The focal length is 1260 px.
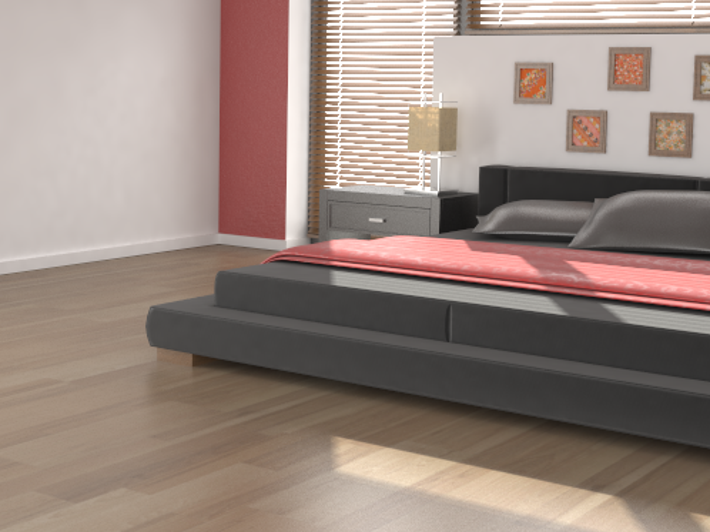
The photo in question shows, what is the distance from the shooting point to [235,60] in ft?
23.7

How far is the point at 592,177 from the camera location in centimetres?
576

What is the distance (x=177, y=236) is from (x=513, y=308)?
12.4ft

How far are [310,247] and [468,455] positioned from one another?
57.6 inches

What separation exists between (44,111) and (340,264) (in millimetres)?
2512

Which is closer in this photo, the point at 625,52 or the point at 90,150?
the point at 625,52

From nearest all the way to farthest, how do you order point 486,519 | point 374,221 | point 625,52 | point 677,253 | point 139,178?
1. point 486,519
2. point 677,253
3. point 625,52
4. point 374,221
5. point 139,178

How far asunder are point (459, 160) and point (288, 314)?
7.96 ft

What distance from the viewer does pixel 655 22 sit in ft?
19.7

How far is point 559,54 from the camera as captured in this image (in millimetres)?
5984

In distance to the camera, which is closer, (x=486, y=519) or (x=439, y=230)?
(x=486, y=519)

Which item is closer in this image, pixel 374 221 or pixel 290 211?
pixel 374 221

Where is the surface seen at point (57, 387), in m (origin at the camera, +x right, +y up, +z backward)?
(-0.92, -0.37, -3.92)

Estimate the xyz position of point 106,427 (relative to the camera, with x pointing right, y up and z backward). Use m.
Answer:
(-0.68, -0.44, -3.49)

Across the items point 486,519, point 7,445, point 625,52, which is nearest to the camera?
point 486,519

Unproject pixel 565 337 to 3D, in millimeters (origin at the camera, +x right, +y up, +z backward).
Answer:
(593, -200, -3591)

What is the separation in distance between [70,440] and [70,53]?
135 inches

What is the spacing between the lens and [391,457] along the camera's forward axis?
3271 mm

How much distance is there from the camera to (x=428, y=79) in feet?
22.1

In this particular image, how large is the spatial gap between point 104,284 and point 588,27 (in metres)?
2.66

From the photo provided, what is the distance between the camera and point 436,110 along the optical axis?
6.05 meters

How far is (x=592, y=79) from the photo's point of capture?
5.90 meters

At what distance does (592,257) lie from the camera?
15.0ft
